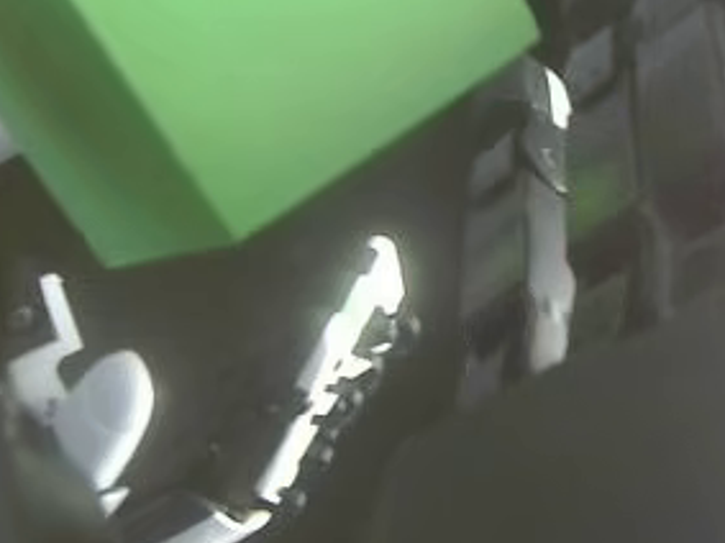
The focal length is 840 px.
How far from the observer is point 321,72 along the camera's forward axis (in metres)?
0.12

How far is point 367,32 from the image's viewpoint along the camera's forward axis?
12.6 cm

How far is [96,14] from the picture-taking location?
0.349 feet

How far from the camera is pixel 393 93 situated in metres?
0.13

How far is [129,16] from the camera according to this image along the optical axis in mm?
108
